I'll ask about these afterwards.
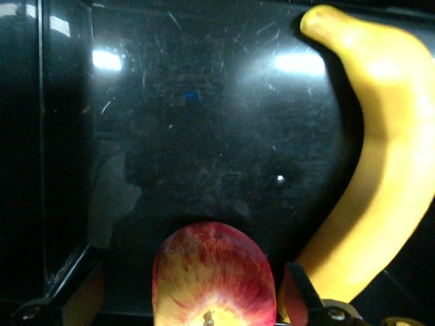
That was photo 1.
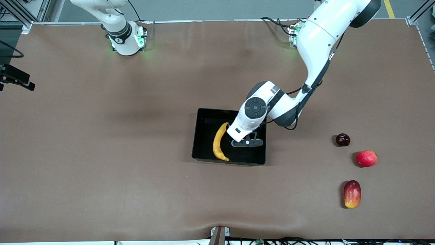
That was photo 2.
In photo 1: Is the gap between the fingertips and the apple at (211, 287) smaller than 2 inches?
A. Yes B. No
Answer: A.
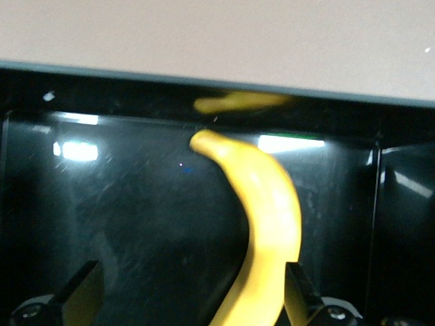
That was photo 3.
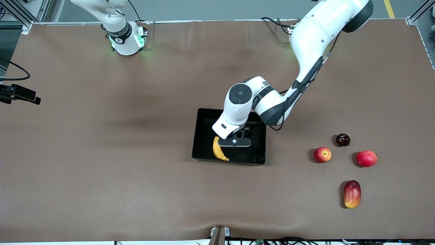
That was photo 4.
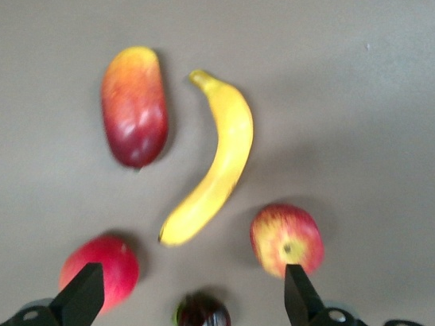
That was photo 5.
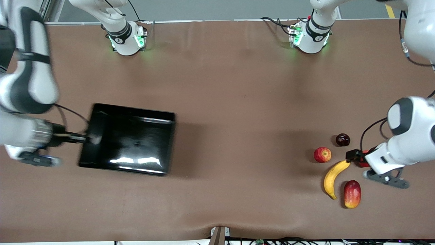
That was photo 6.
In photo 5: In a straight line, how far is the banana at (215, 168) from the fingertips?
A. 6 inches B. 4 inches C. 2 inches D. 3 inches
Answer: A.
